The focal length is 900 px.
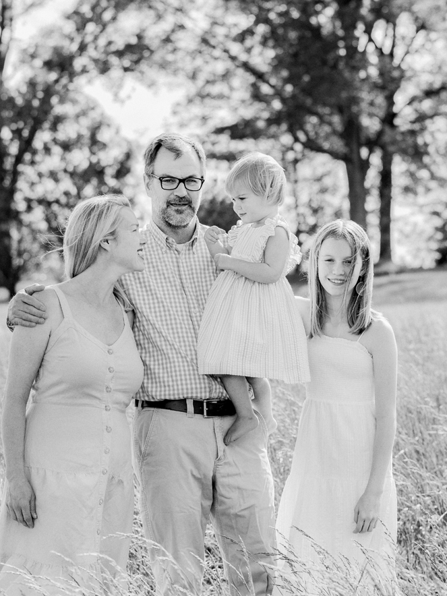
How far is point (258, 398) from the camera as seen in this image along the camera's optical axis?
153 inches

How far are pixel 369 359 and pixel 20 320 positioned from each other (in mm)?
1427

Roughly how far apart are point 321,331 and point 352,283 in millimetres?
263

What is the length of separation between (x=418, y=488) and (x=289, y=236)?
5.81 feet

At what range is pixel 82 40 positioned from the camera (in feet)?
92.6

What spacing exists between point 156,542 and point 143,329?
0.86m

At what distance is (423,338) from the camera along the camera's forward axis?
8408 millimetres

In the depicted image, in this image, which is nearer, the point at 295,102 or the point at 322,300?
the point at 322,300

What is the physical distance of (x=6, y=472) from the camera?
10.7ft

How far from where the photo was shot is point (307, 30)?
78.9 feet

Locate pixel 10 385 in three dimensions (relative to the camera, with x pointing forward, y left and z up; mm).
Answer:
(3284, 779, -319)

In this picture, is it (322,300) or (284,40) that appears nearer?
(322,300)

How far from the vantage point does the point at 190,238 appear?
3.89 meters

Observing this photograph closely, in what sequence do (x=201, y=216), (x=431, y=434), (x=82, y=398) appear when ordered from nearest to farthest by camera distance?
(x=82, y=398) < (x=431, y=434) < (x=201, y=216)

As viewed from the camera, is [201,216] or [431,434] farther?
[201,216]

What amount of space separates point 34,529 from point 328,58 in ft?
71.6

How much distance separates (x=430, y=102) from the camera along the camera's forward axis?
1076 inches

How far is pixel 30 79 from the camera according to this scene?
27883mm

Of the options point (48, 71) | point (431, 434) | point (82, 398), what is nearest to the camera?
point (82, 398)

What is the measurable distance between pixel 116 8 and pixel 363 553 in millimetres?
24658

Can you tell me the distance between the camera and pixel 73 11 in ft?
92.5

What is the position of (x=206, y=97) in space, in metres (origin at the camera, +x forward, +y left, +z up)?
(27.14, 0.51, 6.03)

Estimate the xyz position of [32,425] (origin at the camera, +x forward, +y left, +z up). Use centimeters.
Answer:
(337, 72, -48)
